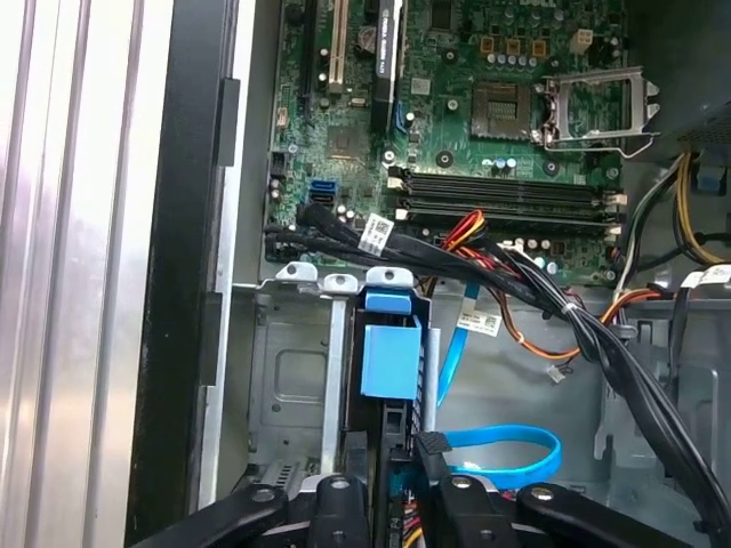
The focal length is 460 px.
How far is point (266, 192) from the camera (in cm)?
30.7
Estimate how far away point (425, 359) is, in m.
0.176
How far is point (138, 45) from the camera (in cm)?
33.3
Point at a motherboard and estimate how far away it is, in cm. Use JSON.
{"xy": [412, 111], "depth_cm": 31.6}
